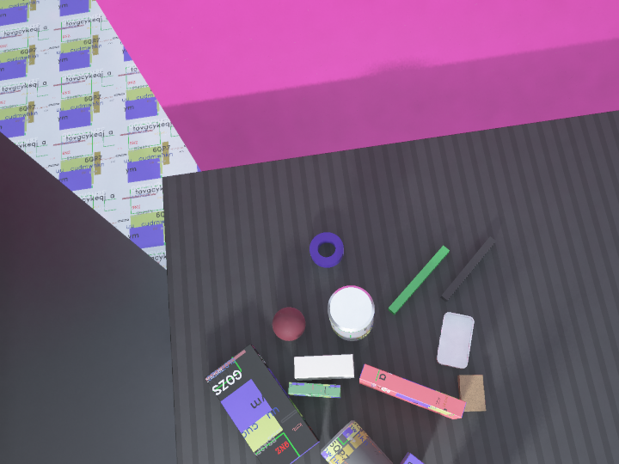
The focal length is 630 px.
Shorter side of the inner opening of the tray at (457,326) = 1.9 in
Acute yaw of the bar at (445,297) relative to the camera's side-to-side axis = 49 degrees
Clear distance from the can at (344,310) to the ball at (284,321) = 1.7 in
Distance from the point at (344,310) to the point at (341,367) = 3.9 in
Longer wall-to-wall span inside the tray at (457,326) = 3.4 in
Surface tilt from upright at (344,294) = 89 degrees
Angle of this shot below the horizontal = 72 degrees
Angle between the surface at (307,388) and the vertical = 90 degrees
